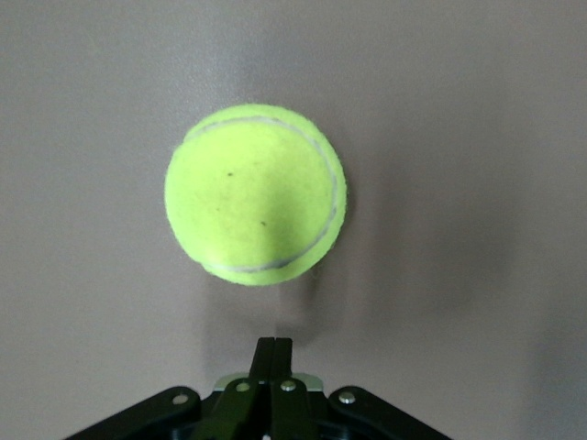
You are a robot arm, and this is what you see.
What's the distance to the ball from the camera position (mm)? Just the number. 110
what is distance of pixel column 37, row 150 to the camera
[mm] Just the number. 155
